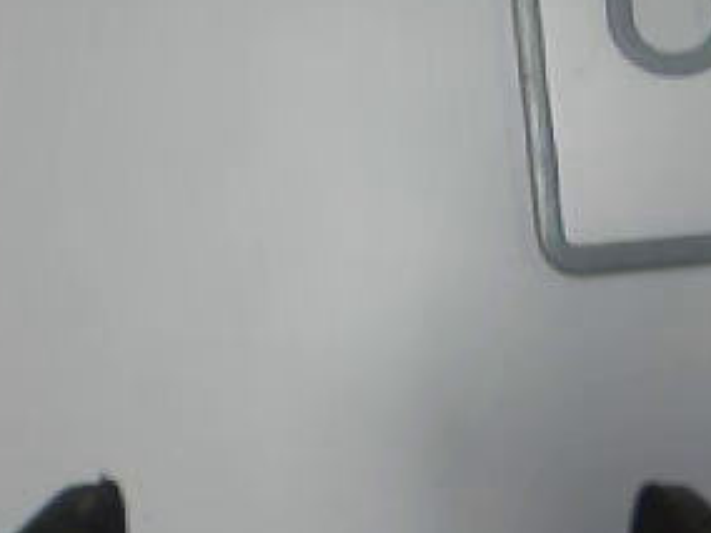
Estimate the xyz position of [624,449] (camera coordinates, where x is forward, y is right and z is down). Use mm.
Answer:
(368, 80, 54)

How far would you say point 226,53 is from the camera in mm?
387

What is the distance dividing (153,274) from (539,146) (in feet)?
0.415

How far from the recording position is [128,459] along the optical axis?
38.6 cm

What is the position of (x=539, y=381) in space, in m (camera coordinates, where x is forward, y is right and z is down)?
(0.372, 0.056, 0.035)

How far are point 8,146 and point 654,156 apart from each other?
7.98 inches

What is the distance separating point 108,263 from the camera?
15.32 inches

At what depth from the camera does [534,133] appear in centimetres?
37.0

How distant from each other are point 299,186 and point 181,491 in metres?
0.102

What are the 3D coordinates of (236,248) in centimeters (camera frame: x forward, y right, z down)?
(38.4, -3.7, -0.6)

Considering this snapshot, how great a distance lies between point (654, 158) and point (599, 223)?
0.99 inches

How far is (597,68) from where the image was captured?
0.368 m

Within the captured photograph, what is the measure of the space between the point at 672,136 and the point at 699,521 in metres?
0.271

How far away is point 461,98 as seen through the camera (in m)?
0.378

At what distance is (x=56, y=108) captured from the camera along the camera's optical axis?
1.291 feet

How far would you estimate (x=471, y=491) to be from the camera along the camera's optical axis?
0.373m

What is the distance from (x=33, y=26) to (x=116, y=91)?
0.035 metres

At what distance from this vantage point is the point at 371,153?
1.248 ft
